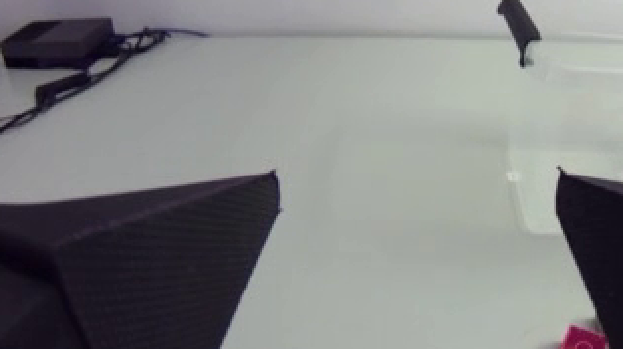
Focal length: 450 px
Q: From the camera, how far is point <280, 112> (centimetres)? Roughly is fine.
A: about 58 centimetres
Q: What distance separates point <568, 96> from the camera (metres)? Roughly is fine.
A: about 0.26 metres
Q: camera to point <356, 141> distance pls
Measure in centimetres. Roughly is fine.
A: about 51 centimetres
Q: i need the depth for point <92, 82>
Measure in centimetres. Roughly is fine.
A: about 67 centimetres
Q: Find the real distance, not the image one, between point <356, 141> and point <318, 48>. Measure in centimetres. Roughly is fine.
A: about 28 centimetres
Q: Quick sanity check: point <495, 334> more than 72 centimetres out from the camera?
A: nope
